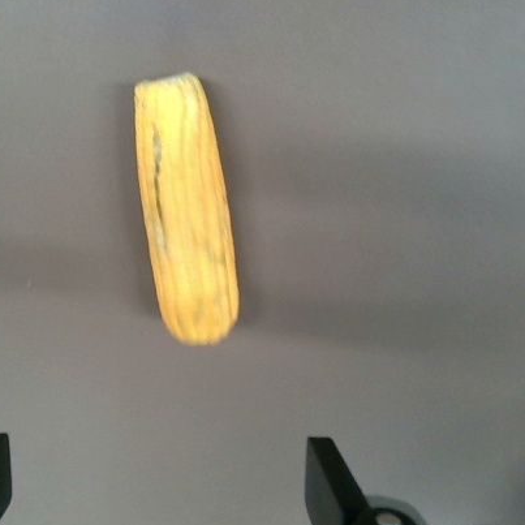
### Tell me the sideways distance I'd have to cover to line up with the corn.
0.007 m to the right.

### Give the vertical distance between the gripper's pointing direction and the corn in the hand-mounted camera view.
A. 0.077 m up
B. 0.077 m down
A.

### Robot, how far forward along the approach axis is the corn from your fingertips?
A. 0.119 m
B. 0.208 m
A.

